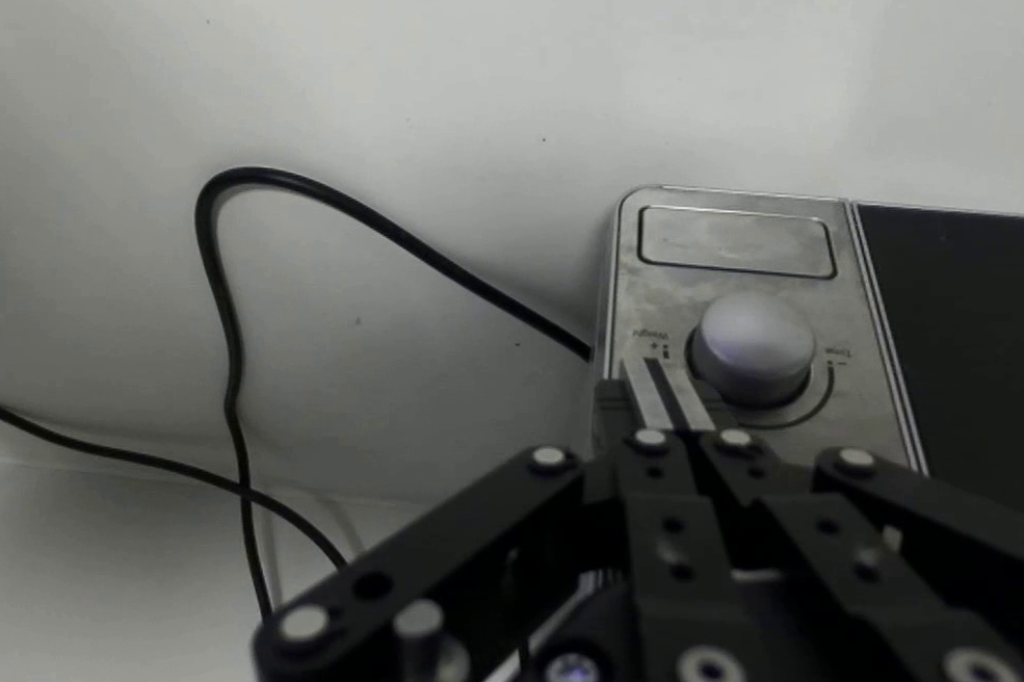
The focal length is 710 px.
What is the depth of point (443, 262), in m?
0.308
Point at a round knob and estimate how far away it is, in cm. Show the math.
Location: (755, 343)
Edge pixels: (699, 322), (807, 376)
Apparent size = √((807 − 699)² + (376 − 322)²) = 121 px
Physical size ≈ 3.1 cm
Depth = focal length × physical size ÷ apparent size = 710 × 3.1 ÷ 121 = 18.2 cm
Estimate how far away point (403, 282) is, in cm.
32.6
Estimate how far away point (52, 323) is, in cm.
39.2
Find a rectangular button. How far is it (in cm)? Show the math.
Location: (713, 239)
Edge pixels: (641, 232), (830, 249)
Apparent size = √((830 − 641)² + (249 − 232)²) = 190 px
Physical size ≈ 6.0 cm
Depth = focal length × physical size ÷ apparent size = 710 × 6.0 ÷ 190 = 22.4 cm
